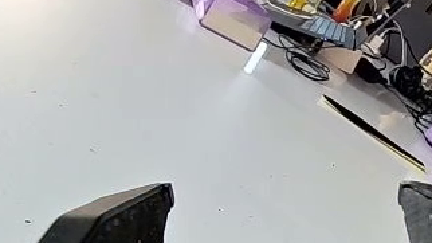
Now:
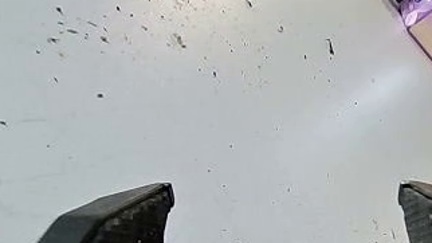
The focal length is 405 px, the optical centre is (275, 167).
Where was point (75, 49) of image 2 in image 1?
out of view
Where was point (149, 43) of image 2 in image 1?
out of view
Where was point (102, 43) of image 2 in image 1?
out of view
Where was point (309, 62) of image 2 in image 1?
out of view
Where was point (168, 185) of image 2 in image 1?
on the gripper
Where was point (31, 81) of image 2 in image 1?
out of view
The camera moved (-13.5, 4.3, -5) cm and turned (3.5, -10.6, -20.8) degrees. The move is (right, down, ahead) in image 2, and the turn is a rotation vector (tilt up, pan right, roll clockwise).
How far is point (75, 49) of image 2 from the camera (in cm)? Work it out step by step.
In image 1: out of view, so can't triangulate
Depth by eye ≈ 11.7 cm
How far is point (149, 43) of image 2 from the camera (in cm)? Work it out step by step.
In image 1: out of view, so can't triangulate
Depth by eye ≈ 14.2 cm
